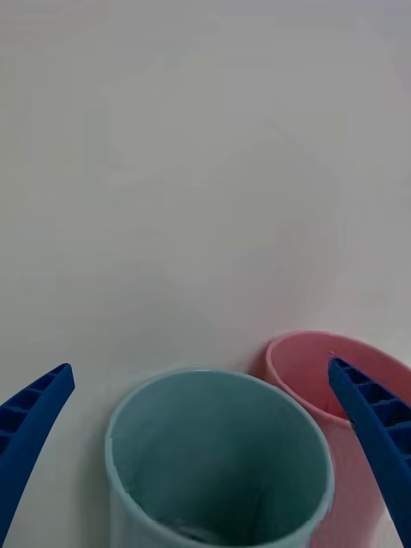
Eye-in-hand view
Prompt: Give the depth of the surface at (217, 98) relative to the camera. Answer in a sentence.
Response: The camera is separated from the surface at (217, 98) by 251 mm.

Prompt: Say the depth of the surface at (117, 325). Answer in a sentence.
Response: Measured from the camera, the surface at (117, 325) is 267 mm away.

Prompt: hey which is further back, the surface at (116, 163) or the surface at (139, 477)
Answer in a sentence.
Response: Of the surface at (116, 163) and the surface at (139, 477), the more distant from the viewpoint is the surface at (139, 477).

Prompt: What's the distance from my viewpoint to the surface at (115, 264)? Answer in a sentence.
Response: In camera coordinates, the surface at (115, 264) has a depth of 248 mm.

Prompt: Need depth of the surface at (183, 175) from the camera. Answer in a sentence.
Response: In this image, the depth of the surface at (183, 175) is roughly 257 mm.

